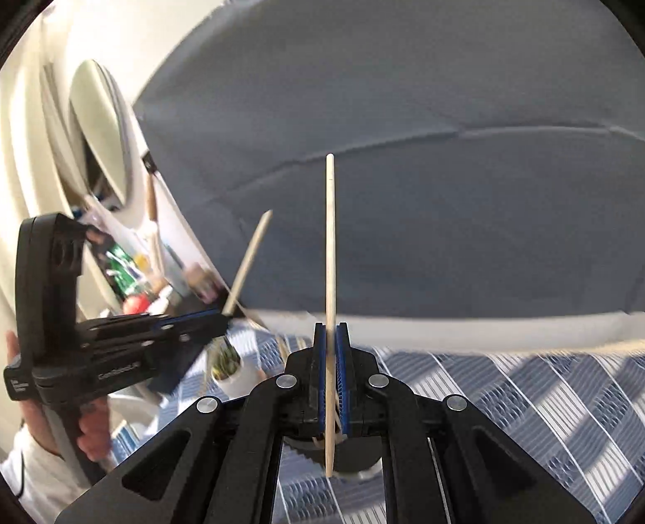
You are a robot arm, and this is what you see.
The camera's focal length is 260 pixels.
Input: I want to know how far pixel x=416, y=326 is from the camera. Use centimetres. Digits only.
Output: 44.4
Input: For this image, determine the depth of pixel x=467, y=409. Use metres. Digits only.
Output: 0.060
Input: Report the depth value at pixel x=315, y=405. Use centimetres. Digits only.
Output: 7.2
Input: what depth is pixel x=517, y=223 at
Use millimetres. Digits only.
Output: 252
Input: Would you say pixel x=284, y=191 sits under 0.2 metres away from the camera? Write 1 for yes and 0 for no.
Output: 0
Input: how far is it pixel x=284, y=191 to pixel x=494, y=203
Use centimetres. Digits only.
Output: 29.8
